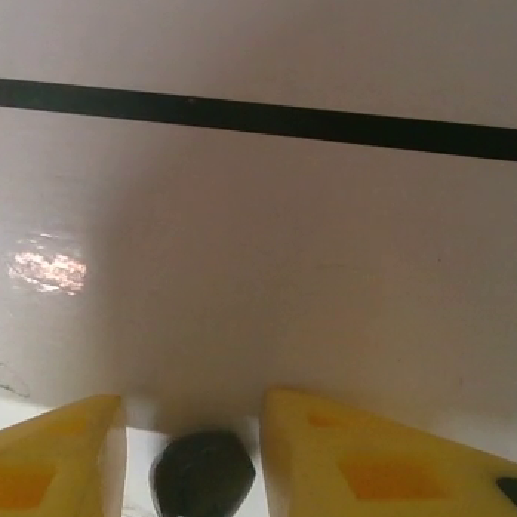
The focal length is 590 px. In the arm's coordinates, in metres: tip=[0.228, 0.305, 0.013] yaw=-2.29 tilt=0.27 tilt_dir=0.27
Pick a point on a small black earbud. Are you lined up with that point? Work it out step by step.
Small black earbud: pixel (205, 480)
Going straight down, the gripper lands at: (193, 423)
Offset right in the image: about 0.002 m
Offset up in the image: about -0.006 m
Image right, in the arm's axes = (cos(yaw), sin(yaw)) = (cos(-2.29), sin(-2.29)) = (-0.659, -0.752)
Image up, in the arm's axes = (-sin(yaw), cos(yaw)) = (0.752, -0.659)
Move = offset right * image right + offset up * image up = 0.002 * (-0.659, -0.752) + (-0.006) * (0.752, -0.659) = (-0.006, 0.002) m
Target = tip + move = (0.228, 0.305) + (-0.006, 0.002) = (0.222, 0.307) m
Distance to move = sqrt((-0.006)^2 + 0.002^2) = 0.006 m
Lined up (within 0.02 m)? 0.006 < 0.02, so yes
